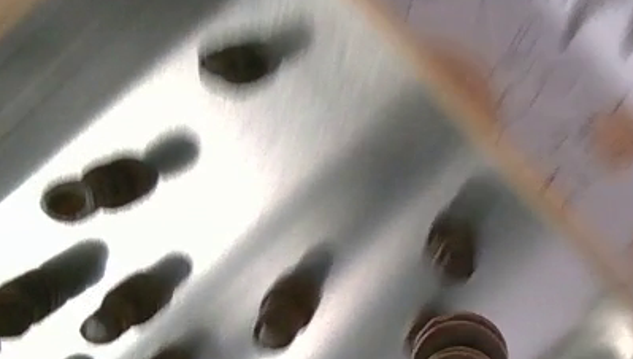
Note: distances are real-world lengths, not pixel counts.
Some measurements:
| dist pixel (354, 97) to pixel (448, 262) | 5.6cm |
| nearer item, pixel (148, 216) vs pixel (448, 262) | pixel (448, 262) |
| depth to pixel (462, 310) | 20.5cm |
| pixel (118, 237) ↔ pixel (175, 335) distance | 3.4cm |
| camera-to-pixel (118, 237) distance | 21.5cm |
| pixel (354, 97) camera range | 20.1cm |
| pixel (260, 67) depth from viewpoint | 19.7cm |
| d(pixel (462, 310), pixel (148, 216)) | 9.7cm |
